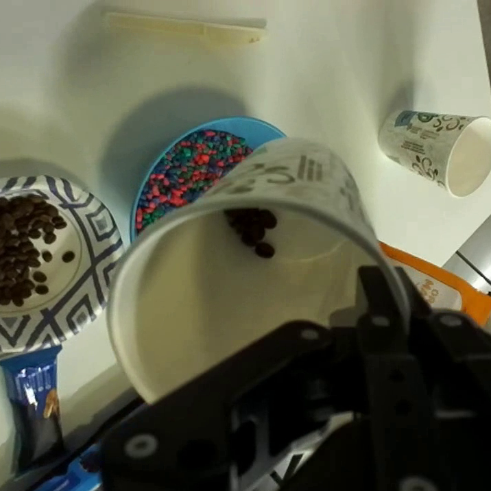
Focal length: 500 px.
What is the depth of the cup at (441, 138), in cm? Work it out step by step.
Actual size ~ 7.1 cm
Opposite edges: (420, 175), (455, 115)
Size in pixels = sqrt((455 - 420)**2 + (175 - 115)**2) = 69 px
Depth = focal length * actual size / size in pixels = 500 * 7.1 / 69 = 51.4 cm
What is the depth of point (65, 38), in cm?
36.8
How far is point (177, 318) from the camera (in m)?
0.187
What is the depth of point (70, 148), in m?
0.400
